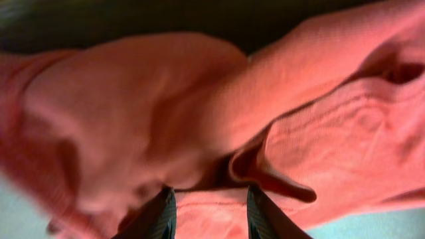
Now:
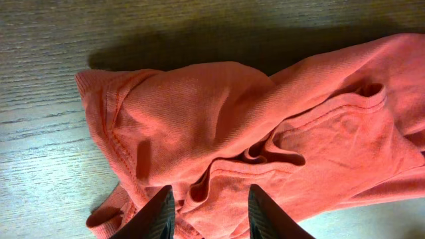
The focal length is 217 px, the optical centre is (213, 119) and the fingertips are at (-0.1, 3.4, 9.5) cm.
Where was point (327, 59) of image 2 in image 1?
[336, 20]
